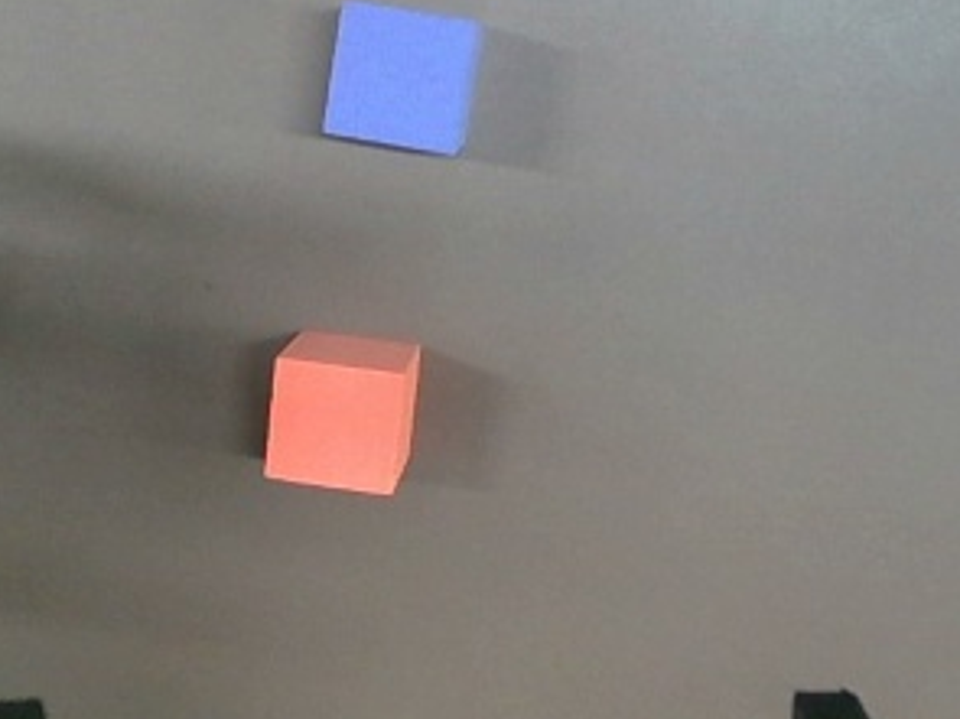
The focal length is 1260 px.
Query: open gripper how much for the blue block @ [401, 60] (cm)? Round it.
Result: About 6 centimetres across.
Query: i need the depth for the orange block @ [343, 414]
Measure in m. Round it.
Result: Depth: 0.59 metres.
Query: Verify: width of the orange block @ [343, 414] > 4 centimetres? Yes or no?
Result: Yes
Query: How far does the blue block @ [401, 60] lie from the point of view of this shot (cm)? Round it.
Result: Maybe 56 centimetres.
